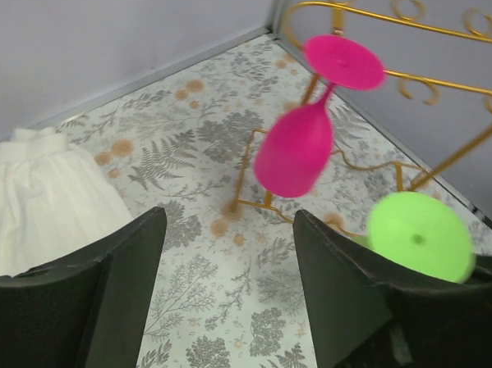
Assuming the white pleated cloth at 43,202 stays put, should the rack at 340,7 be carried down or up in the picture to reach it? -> Down.
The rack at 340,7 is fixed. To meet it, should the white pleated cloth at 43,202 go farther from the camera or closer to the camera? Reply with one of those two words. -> Closer.
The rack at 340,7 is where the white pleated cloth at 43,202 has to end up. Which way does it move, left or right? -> Right.
